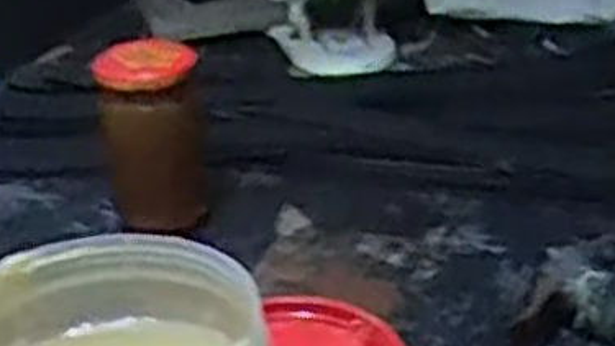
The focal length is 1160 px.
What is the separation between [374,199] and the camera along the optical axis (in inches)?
29.29

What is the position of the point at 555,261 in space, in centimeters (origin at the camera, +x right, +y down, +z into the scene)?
(13.2, 4.7, 61.2)

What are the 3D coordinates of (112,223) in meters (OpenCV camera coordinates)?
(-0.124, 0.033, 0.746)

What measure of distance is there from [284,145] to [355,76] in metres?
0.148

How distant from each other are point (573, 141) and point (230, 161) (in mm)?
233

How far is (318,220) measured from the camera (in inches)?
28.59

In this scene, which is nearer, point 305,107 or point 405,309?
point 405,309

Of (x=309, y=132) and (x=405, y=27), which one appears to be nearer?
(x=309, y=132)

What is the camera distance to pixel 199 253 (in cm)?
45.7

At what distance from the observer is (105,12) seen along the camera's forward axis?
107.6 centimetres

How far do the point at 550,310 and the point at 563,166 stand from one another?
179 mm

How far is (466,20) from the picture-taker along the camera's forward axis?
990mm

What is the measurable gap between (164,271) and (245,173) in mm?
299

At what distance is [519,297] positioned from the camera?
635 mm

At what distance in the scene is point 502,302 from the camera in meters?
0.638

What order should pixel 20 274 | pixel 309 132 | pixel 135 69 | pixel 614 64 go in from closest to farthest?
pixel 20 274 → pixel 135 69 → pixel 309 132 → pixel 614 64

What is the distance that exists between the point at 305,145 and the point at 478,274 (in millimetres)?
180

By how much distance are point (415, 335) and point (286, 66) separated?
379 mm

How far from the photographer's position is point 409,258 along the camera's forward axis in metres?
0.685

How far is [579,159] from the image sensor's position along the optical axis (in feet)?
2.514

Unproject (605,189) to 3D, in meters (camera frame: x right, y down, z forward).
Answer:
(0.190, 0.010, 0.730)

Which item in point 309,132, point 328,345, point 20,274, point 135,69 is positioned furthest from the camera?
point 309,132
